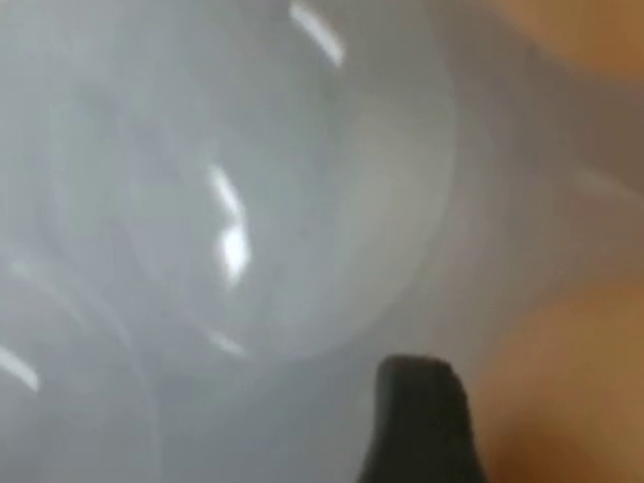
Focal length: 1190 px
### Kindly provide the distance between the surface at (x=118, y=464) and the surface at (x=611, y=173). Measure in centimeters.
About 7.1 cm apart.

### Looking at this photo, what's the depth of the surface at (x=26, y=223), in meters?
Maybe 0.141 m.

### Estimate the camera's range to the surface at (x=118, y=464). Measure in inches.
That's 5.9 in.

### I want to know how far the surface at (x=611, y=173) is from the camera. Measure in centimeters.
14.5 cm.

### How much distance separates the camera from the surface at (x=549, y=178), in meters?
0.145 m.

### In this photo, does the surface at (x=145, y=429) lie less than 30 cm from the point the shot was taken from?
Yes.

